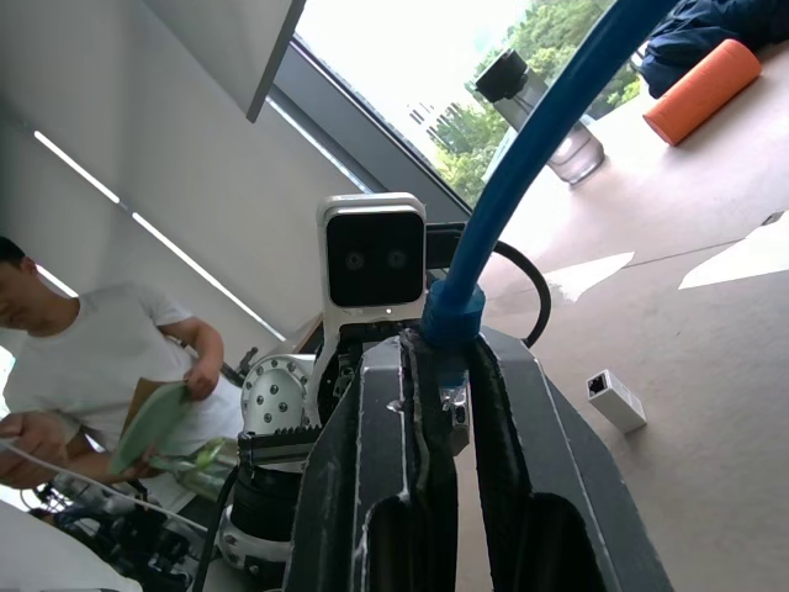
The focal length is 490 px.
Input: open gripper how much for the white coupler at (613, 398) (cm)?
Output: 2.1 centimeters.
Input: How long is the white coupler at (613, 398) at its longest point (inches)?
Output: 1.6 inches.
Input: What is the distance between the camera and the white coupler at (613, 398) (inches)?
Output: 11.4 inches.
